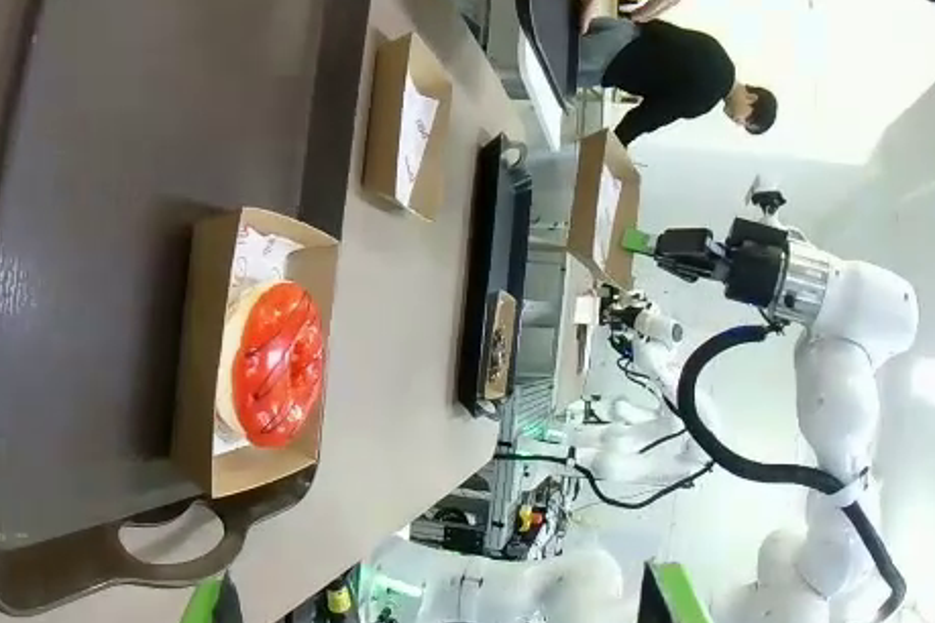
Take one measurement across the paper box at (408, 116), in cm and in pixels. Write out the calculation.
Real size: about 15.4 cm
Edge pixels: (401, 206), (416, 37)
Apparent size = sqrt((416 - 401)^2 + (206 - 37)^2) = 170 px
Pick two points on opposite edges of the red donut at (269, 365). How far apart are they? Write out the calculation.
Real size: about 9.3 cm
Edge pixels: (263, 447), (281, 281)
Apparent size = sqrt((281 - 263)^2 + (447 - 281)^2) = 167 px
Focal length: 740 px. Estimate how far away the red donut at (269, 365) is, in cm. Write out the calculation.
Depth = focal length * real size / apparent size = 740 * 9.3 / 167 = 41.2 cm
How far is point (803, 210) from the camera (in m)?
4.381
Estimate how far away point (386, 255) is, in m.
0.657
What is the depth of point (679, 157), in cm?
439.4
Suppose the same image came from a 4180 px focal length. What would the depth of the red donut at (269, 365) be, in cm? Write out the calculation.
Depth = focal length * real size / apparent size = 4180 * 9.3 / 167 = 232.8 cm
